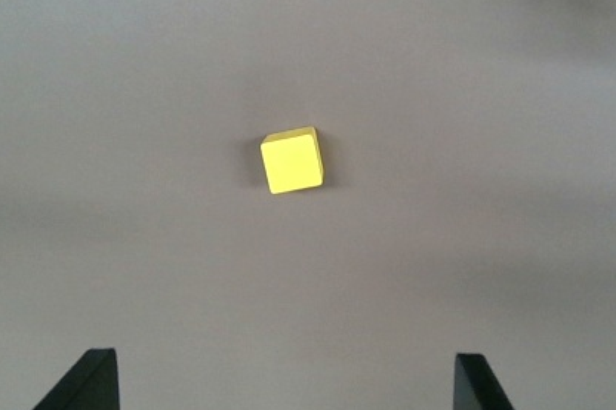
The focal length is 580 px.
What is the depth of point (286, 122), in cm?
57.1
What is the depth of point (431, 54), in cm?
55.4
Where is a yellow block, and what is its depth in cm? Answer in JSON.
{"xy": [293, 160], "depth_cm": 52.6}
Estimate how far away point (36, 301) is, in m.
0.619
